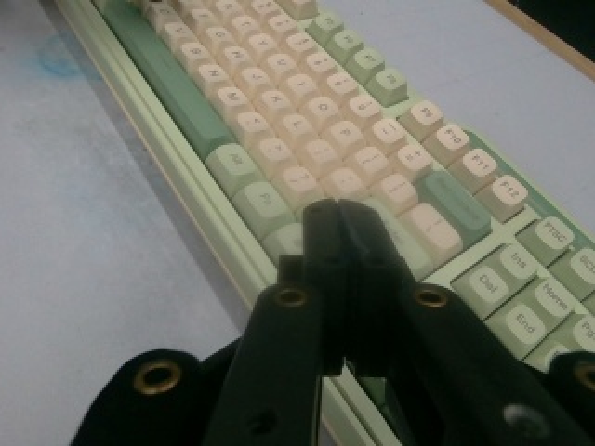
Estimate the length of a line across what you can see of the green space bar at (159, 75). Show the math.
Real size: about 1.7 cm
Edge pixels: (149, 83), (178, 63)
Apparent size = sqrt((178 - 149)^2 + (83 - 63)^2) = 35 px
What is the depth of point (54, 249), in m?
0.16
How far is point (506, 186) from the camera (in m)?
0.19
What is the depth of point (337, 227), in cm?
10.0
